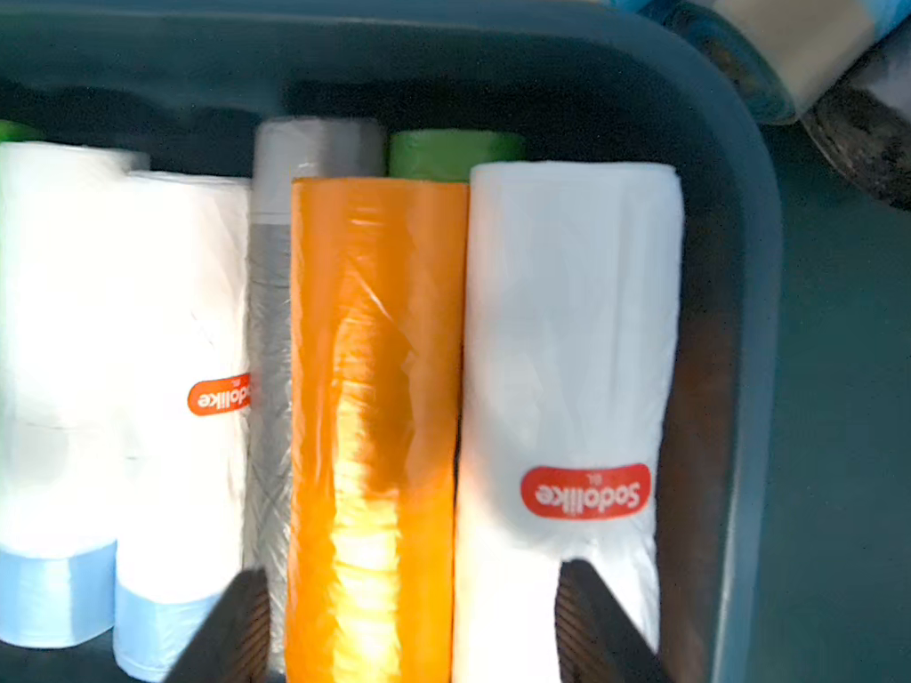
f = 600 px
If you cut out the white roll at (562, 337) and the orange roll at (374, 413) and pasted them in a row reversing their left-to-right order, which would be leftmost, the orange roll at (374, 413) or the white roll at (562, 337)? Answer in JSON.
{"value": "the white roll"}
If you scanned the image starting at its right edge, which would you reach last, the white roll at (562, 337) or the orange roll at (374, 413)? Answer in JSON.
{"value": "the orange roll"}
